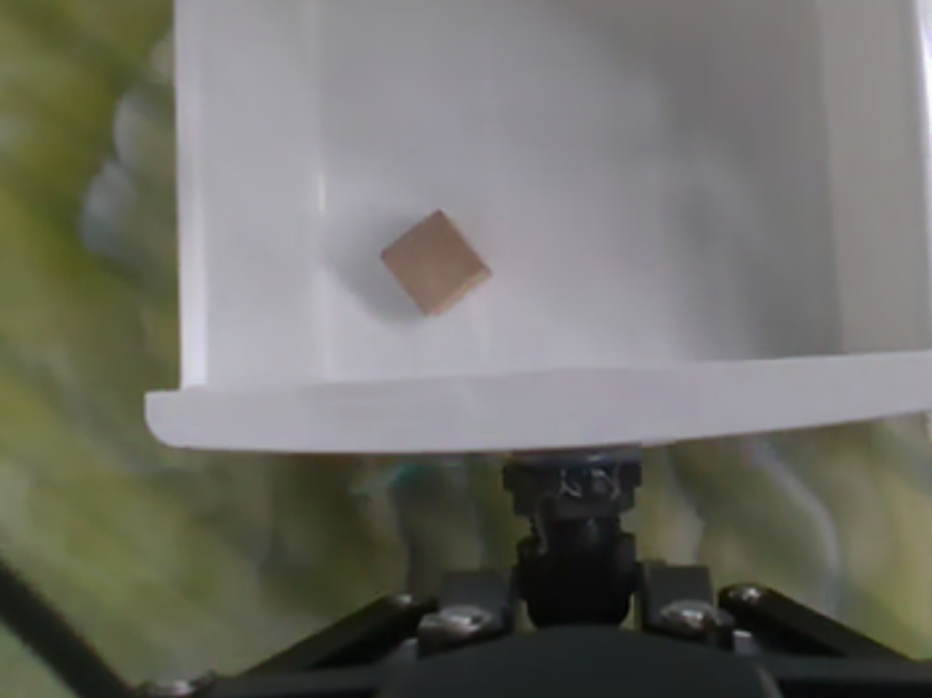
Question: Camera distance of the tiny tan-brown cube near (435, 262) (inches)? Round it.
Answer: 11 in

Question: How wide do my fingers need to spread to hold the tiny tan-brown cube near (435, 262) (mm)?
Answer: 18 mm

